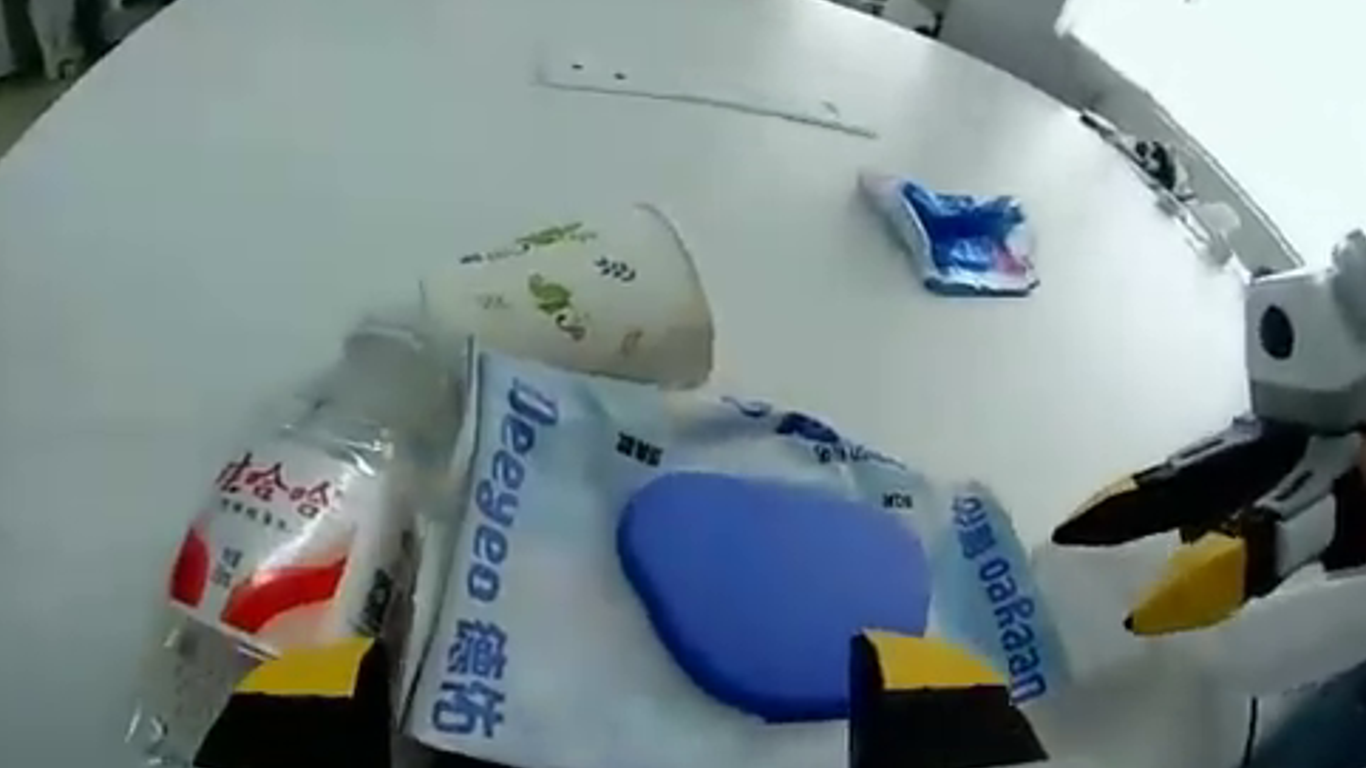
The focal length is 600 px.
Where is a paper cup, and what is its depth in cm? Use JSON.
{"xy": [596, 296], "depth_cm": 17.1}
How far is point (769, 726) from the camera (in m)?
0.131
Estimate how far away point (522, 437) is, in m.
0.149
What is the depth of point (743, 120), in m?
0.407
